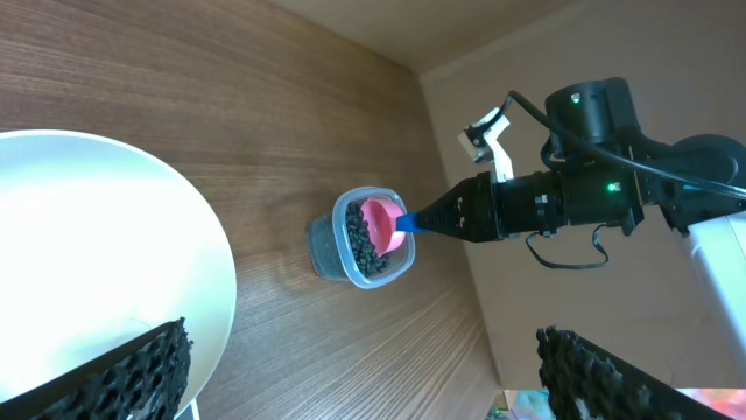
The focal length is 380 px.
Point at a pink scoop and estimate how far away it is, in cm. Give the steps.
Position in the image: (381, 210)
Opposite edges: (378, 198), (393, 250)
Apparent size = sqrt((393 - 378)^2 + (250 - 198)^2) = 54 px
Real size ≈ 6.8 cm
Depth = focal length * real size / apparent size = 380 * 6.8 / 54 = 47.9 cm
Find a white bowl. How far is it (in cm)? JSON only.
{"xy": [118, 258], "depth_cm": 26.2}
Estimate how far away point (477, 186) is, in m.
0.372
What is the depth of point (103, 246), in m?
0.256
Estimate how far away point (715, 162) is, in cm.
27.5
